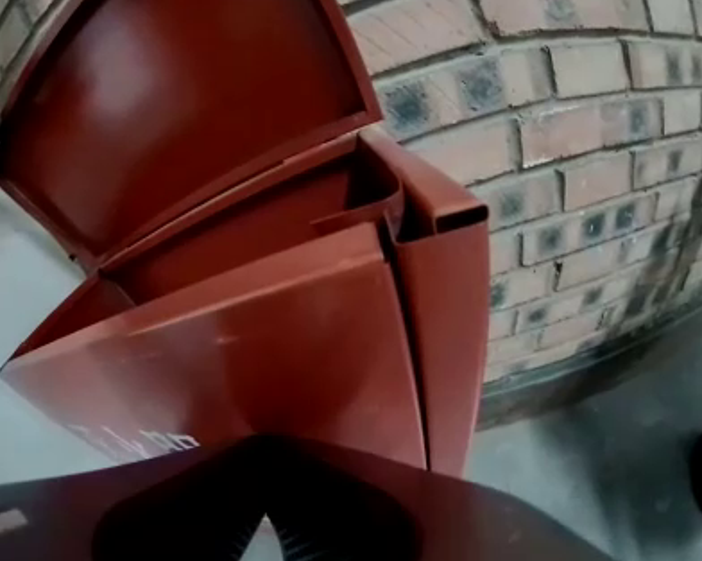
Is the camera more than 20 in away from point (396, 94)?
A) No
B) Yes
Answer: A
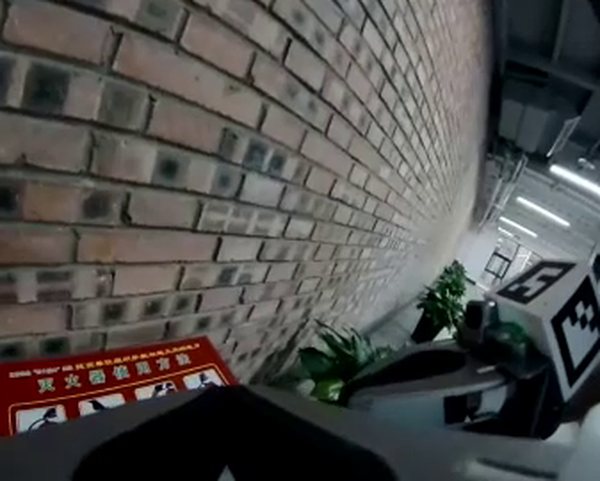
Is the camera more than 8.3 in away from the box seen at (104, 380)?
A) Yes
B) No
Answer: A
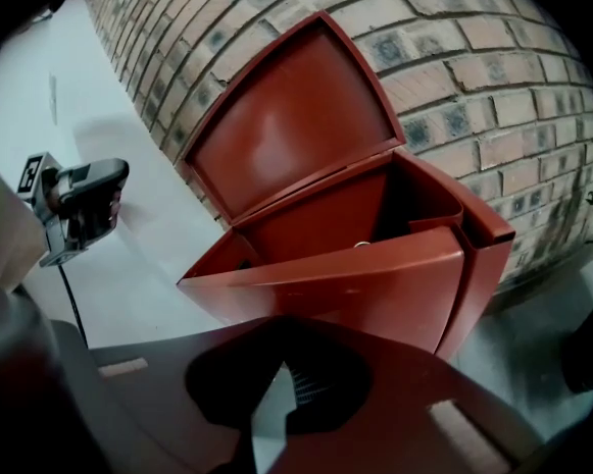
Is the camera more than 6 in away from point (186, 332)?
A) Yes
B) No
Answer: A
